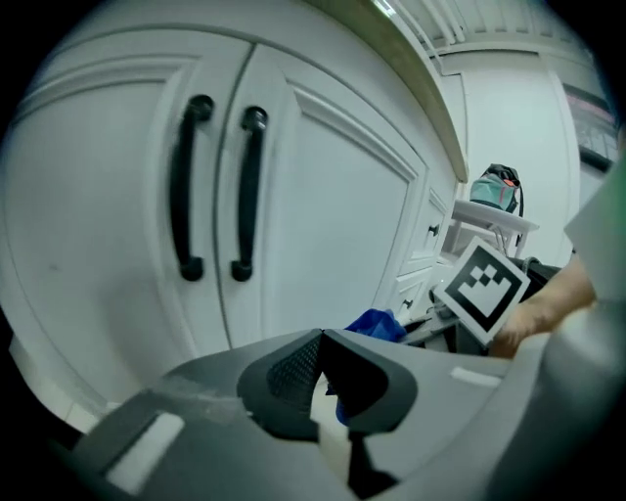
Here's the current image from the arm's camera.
Question: Is point (402, 256) set back farther from the camera than the door handles seen at (187, 186)? (yes/no)
Answer: yes

Question: how far is it the door handles seen at (187, 186) to point (309, 302)
Give it in centimeters.
Answer: 15.4

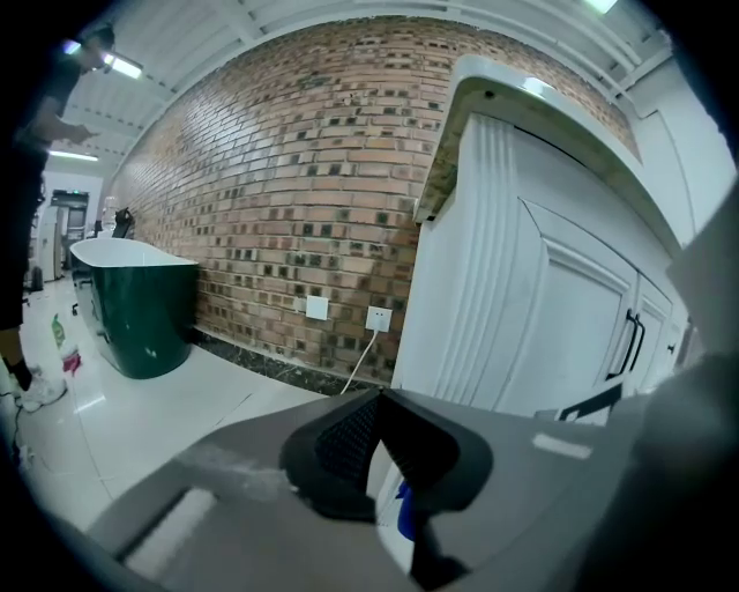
Question: Is point (390, 452) set back farther from the camera than point (360, 248)? (yes/no)
Answer: no

Question: how far is it point (390, 452) to point (407, 258)
Give it in centimeters.
Answer: 56.6

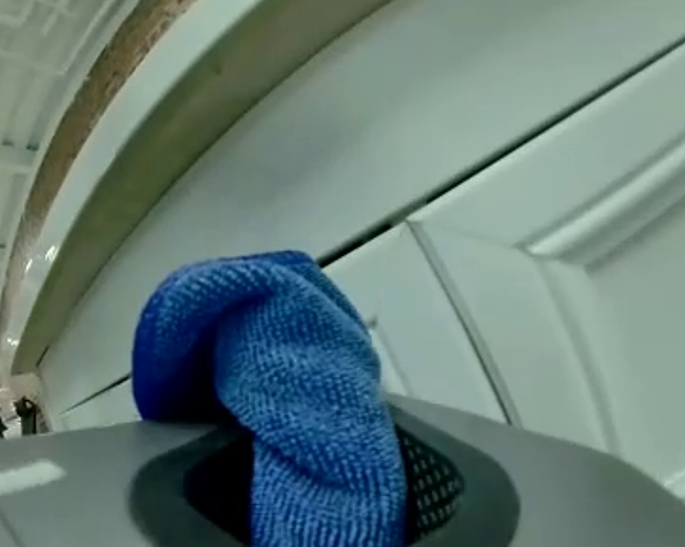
Question: Is the cloth seen at (280, 423) set back farther from the camera than the door panel seen at (485, 338)? (yes/no)
Answer: no

Question: how far is it the cloth seen at (280, 423) to the door panel seen at (485, 338)
Give it in centimeters.
Answer: 8.0

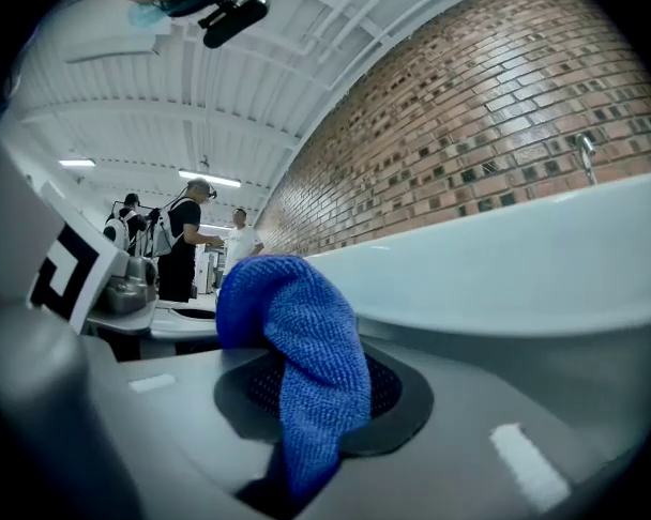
Question: Is point (226, 333) set back farther from the camera than point (345, 157)? (yes/no)
Answer: no

Question: how far is it point (323, 210) to point (226, 333)
Give it in centimeters.
Answer: 116.1

